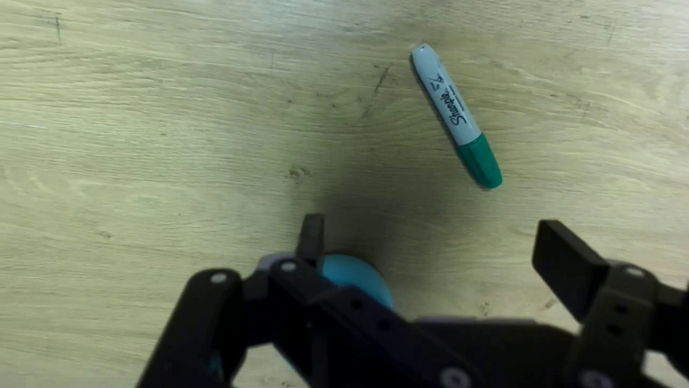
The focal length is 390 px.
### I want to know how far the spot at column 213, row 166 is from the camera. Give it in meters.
Approximately 0.327 meters.

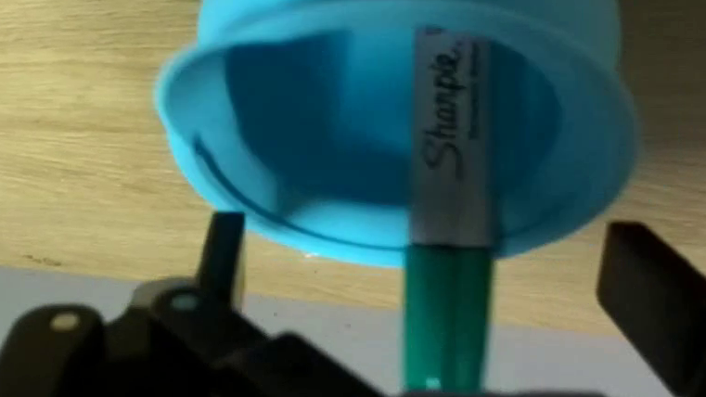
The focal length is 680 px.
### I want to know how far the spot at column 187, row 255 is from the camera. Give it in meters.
Approximately 0.375 meters.

